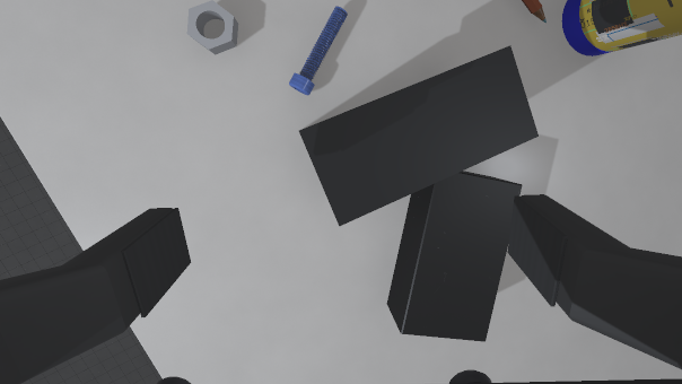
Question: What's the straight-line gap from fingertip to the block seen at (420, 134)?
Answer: 7.1 cm

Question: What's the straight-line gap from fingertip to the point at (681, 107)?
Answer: 33.7 cm

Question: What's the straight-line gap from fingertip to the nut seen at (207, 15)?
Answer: 16.6 cm

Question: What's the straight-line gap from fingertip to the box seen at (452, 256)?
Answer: 12.6 cm

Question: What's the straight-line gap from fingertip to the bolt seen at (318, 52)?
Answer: 13.4 cm

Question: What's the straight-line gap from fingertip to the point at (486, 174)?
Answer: 17.2 cm

